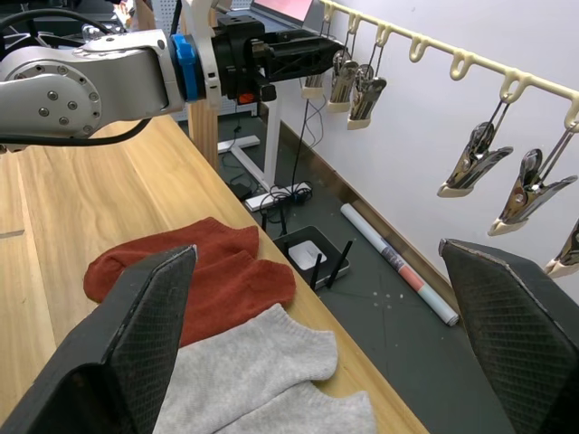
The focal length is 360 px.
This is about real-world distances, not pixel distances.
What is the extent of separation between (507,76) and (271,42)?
178 millimetres

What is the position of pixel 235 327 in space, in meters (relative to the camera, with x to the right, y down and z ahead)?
(-0.053, 0.112, 0.343)

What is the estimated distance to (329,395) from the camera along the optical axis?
1.012 feet

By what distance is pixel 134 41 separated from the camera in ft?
0.860

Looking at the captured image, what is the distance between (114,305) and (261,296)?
12.35 inches

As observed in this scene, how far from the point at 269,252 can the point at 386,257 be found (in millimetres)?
895

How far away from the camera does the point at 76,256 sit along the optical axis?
0.408 metres

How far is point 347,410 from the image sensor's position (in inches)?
11.54

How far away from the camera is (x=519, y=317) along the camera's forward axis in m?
0.070

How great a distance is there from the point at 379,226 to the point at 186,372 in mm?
1074

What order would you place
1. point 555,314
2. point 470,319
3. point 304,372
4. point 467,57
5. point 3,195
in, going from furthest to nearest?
point 3,195 → point 304,372 → point 467,57 → point 470,319 → point 555,314

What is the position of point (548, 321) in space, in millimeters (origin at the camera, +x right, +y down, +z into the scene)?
(46, 20, 63)

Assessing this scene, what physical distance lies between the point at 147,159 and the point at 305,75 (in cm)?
36.5

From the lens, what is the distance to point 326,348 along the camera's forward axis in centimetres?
33.6

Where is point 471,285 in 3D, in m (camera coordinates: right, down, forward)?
(0.046, 0.018, 0.089)

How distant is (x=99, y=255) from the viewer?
1.230 feet

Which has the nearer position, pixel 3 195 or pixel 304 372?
pixel 304 372

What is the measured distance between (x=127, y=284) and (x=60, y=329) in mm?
338

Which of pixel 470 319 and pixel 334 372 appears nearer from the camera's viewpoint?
pixel 470 319

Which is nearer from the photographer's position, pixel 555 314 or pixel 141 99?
pixel 555 314

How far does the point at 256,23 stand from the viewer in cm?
27.9

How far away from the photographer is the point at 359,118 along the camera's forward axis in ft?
0.989

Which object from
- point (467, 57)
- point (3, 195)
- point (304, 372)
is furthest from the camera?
point (3, 195)
